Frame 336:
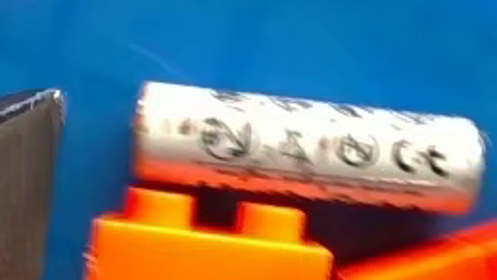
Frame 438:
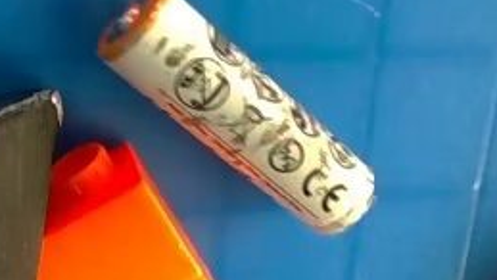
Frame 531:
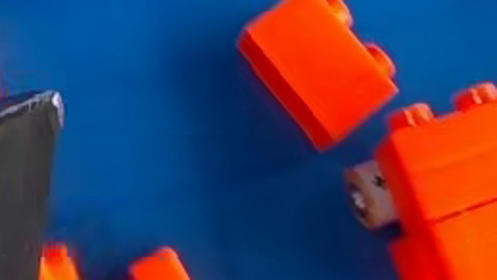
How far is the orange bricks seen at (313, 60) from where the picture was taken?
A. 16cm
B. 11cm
A
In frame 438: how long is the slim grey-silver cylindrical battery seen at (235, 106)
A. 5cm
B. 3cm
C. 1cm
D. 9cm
A
